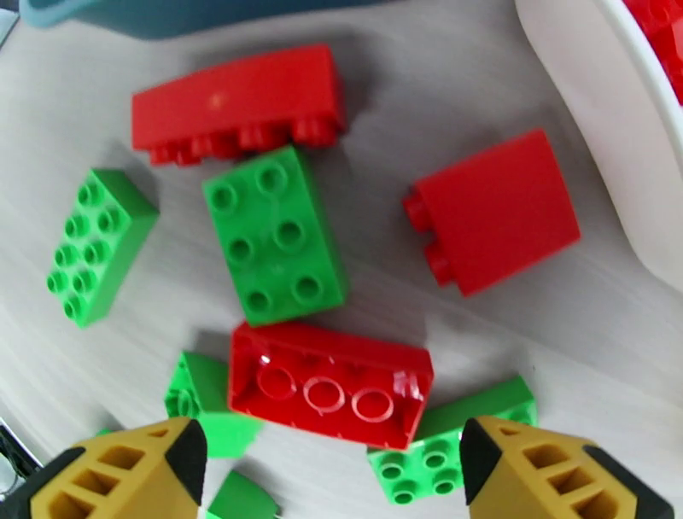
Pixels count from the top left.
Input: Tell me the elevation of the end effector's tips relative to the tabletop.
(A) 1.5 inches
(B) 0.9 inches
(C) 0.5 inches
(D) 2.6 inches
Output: (A)
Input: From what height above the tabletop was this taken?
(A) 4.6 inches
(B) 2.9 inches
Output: (A)
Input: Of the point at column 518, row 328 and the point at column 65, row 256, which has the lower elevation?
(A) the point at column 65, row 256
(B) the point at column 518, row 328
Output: (B)
